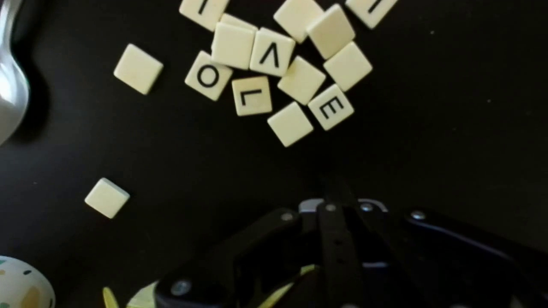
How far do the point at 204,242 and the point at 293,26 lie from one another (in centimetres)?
13.7

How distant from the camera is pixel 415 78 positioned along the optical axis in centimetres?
16.4

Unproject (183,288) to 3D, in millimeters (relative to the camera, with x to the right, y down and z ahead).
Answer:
(-25, 36, 84)

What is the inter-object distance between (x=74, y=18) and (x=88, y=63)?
0.071 feet

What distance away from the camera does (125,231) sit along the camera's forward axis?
194 millimetres

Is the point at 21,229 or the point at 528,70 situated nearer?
the point at 528,70

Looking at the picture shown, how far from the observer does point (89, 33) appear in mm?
156

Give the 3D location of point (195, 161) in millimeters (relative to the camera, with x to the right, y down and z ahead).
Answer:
(-46, 3, 179)

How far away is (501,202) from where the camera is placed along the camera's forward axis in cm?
18.9

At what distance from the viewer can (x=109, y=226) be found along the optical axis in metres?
0.193

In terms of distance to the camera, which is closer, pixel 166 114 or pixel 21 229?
pixel 166 114

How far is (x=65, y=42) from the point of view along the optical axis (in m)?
0.157

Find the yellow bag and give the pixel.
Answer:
(144, 297)

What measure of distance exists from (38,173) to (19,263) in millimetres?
67

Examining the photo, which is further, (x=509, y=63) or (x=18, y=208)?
(x=18, y=208)

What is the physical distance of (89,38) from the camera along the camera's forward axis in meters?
0.157

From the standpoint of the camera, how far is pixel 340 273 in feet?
0.269

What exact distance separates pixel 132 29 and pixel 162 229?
115mm
